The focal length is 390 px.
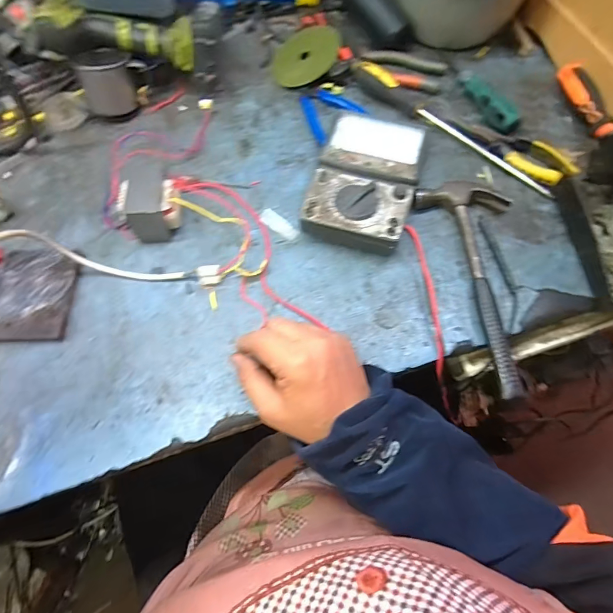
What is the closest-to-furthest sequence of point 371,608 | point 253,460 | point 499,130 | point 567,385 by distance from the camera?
point 371,608
point 499,130
point 253,460
point 567,385

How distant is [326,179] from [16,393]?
0.386 m

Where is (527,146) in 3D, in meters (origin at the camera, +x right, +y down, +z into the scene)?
(0.272, -0.198, 0.485)

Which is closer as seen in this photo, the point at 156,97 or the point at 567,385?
the point at 156,97

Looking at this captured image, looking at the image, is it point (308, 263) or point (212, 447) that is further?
point (212, 447)

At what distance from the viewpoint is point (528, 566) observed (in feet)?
0.976

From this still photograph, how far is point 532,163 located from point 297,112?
0.304 m

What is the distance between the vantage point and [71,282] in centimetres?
42.9

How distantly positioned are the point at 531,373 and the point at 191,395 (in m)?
1.101

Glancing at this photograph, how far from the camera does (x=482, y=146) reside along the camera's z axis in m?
0.499

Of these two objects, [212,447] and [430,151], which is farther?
[212,447]

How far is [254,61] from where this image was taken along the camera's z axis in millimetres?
583

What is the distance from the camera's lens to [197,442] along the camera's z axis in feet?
1.201

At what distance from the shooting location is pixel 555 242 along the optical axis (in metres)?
0.445

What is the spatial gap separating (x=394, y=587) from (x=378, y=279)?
11.20 inches

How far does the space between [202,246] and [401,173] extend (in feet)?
0.776

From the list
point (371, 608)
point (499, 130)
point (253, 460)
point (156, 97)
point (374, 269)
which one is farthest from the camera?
point (253, 460)

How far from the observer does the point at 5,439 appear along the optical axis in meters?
0.372

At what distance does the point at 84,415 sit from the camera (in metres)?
0.378

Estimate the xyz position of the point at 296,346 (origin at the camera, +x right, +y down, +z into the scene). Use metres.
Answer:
(-0.008, 0.032, 0.320)

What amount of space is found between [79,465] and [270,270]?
262 millimetres

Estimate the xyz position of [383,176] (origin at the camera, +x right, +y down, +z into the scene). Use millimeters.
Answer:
(84, -141, 427)

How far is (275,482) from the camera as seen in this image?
487mm
